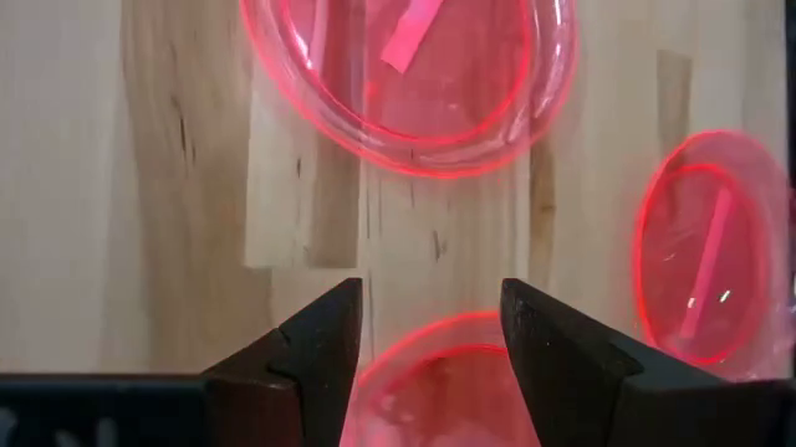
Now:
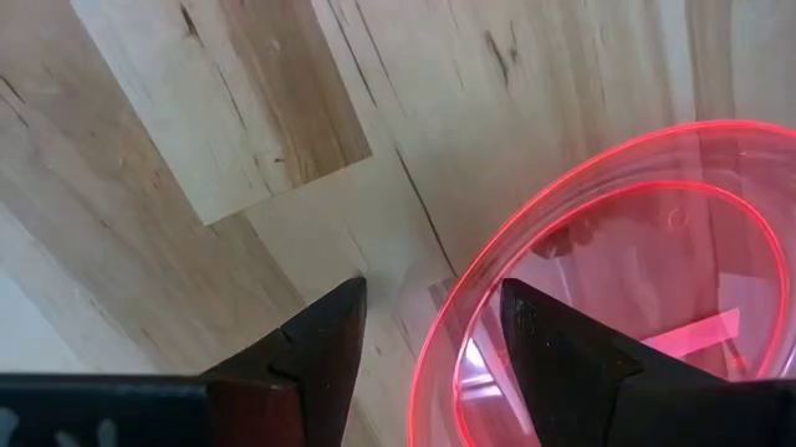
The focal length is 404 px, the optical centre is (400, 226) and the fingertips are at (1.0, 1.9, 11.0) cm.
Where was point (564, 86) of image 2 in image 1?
[464, 272]
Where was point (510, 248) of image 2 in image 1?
[412, 354]
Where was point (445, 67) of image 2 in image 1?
[410, 239]
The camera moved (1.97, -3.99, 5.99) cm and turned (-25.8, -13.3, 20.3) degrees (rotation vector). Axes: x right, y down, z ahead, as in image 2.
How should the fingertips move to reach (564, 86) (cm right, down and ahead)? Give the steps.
Same point in image 1: (464, 272)
Lens distortion: small
With the camera's turn undone = (464, 272) rotated by (25.8, 13.3, -20.3) degrees = (552, 36)
Parallax in y = 36 - 86 = -50 px
Pixels from centre = 36 - 226 = -190 px
Depth = (focal length * move down - pixels from centre * move ahead) / parallax = (404 * (-3.99) - (-190) * 5.99) / (-50) = (-1611.96 - (-1138.1)) / (-50) = -473.86 / (-50) = 9.5 cm
Right of the camera = (x - centre x) * depth / focal length = (564 - 400) * 9.5 / 404 = 3.9 cm
Down from the camera = (y - centre y) * depth / focal length = (86 - 226) * 9.5 / 404 = -3.3 cm
From the fingertips = (right, down, depth) - fingertips = (3.9, -3.3, 9.5) - (1.0, 1.9, 11.0) = (2.9, -5.2, -1.5) cm
If I closed now, would that point be between the fingertips? no
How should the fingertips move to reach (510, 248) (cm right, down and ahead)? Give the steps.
Same point in image 1: (412, 354)
Lens distortion: small
With the camera's turn undone = (412, 354) rotated by (25.8, 13.3, -20.3) degrees = (518, 143)
Parallax in y = 143 - 248 = -105 px
Pixels from centre = 143 - 226 = -83 px
Depth = (focal length * move down - pixels from centre * move ahead) / parallax = (404 * (-3.99) - (-83) * 5.99) / (-105) = (-1611.96 - (-497.17)) / (-105) = -1114.79 / (-105) = 10.6 cm
Right of the camera = (x - centre x) * depth / focal length = (510 - 400) * 10.6 / 404 = 2.9 cm
Down from the camera = (y - centre y) * depth / focal length = (248 - 226) * 10.6 / 404 = 0.6 cm
From the fingertips = (right, down, depth) - fingertips = (2.9, 0.6, 10.6) - (1.0, 1.9, 11.0) = (1.9, -1.3, -0.4) cm
If I closed now, would that point be between the fingertips? maybe
